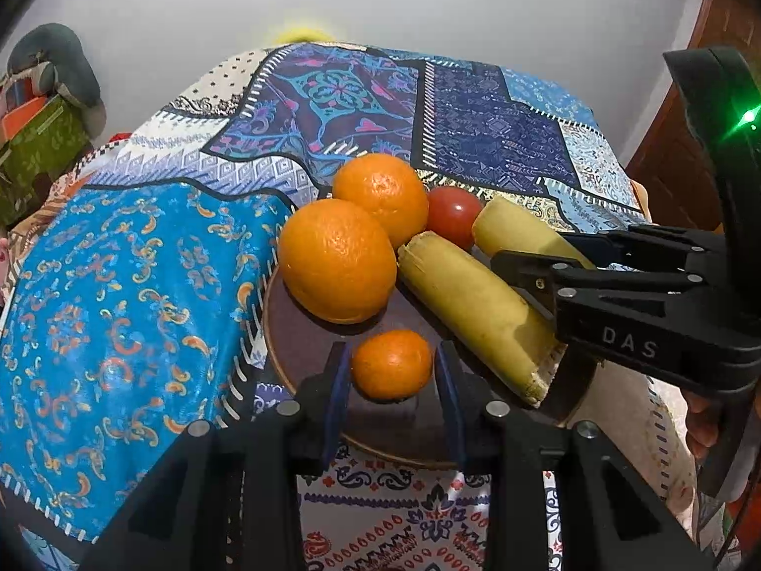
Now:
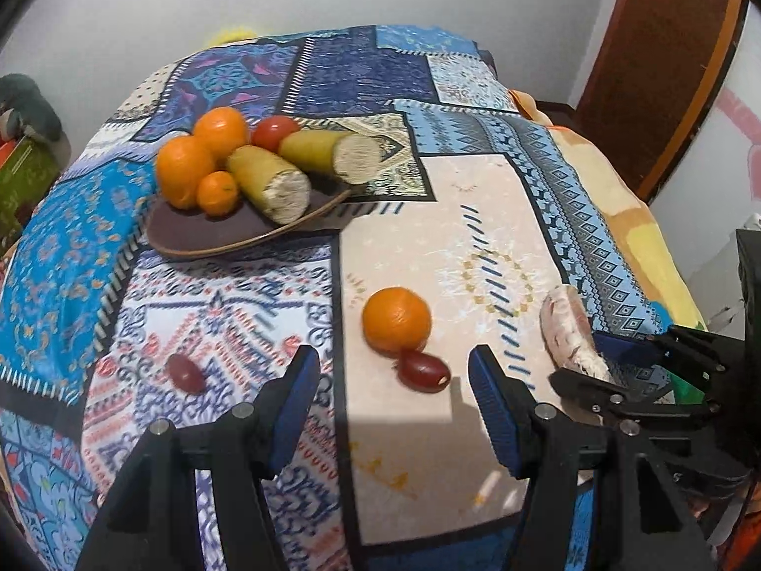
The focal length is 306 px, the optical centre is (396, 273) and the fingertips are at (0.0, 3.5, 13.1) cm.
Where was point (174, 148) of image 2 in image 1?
[328, 224]
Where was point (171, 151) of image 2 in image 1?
[321, 226]
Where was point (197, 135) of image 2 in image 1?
[352, 200]
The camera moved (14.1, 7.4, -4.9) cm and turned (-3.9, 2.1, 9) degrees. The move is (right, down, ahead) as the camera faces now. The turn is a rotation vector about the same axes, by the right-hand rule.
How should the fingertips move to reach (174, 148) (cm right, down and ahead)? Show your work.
Match in image 1: (328, 224)
Lens distortion: too large to triangulate
Estimated depth: about 17.9 cm
Right of the camera: about -17.5 cm
Down from the camera: about -9.9 cm
From the fingertips = (right, down, depth) - fingertips = (-17.5, -9.9, 17.9) - (0.0, 3.5, 13.1) = (-17.5, -13.4, 4.8) cm
Between the fingers? no
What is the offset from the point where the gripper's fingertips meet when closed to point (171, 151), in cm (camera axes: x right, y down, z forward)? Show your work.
Match in image 1: (321, 226)
Lens distortion: too large to triangulate
Estimated depth: about 17.7 cm
Right of the camera: about -17.7 cm
Down from the camera: about -9.5 cm
From the fingertips = (right, down, depth) - fingertips = (-17.7, -9.5, 17.7) - (0.0, 3.5, 13.1) = (-17.7, -13.0, 4.6) cm
Between the fingers? no
